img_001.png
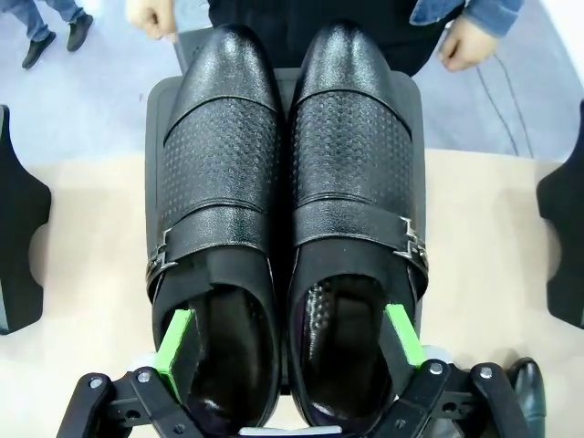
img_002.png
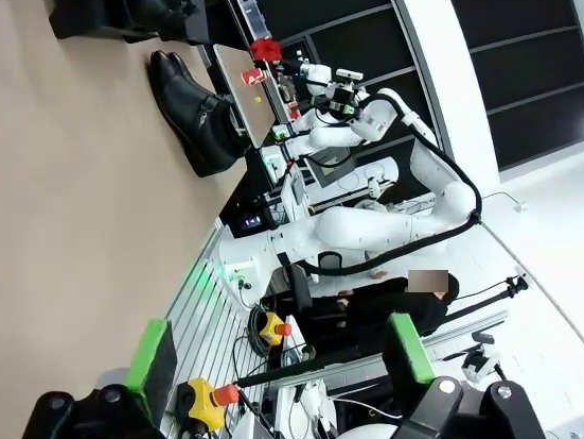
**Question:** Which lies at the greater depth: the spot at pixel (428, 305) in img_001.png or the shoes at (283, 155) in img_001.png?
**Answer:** the spot at pixel (428, 305) in img_001.png

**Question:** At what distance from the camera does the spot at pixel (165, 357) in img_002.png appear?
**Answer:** About 124 mm from the camera.

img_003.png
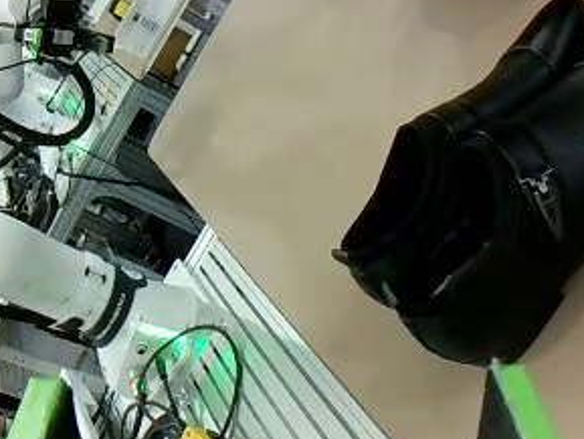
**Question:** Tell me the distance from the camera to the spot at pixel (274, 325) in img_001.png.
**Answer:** Somewhere near 147 mm.

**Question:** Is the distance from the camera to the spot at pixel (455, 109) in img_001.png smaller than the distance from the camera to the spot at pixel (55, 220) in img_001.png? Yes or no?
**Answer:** No.

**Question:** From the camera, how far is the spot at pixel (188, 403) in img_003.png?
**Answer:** Somewhere near 1028 mm.

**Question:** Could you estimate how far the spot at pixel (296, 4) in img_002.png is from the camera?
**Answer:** That's 3978 mm.

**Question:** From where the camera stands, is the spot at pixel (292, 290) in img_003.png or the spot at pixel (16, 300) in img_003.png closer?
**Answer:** The nearer one is the spot at pixel (292, 290) in img_003.png.

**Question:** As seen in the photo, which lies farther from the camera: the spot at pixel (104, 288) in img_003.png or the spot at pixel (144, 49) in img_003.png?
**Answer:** That would be the spot at pixel (144, 49) in img_003.png.

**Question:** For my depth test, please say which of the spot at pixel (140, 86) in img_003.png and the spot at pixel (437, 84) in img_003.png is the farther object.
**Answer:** The spot at pixel (140, 86) in img_003.png is further away.

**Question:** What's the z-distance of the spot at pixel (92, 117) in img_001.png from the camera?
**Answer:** Close to 1337 mm.

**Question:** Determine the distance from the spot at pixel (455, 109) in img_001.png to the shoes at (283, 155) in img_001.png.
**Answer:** Best guess: 1419 mm.

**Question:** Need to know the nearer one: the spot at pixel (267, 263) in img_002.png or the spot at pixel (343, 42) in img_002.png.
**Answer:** Looks like the spot at pixel (267, 263) in img_002.png.

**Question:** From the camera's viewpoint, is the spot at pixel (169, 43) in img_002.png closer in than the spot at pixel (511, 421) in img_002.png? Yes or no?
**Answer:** No.

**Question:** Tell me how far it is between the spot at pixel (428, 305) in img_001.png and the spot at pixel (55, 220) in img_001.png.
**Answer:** They're about 442 mm apart.

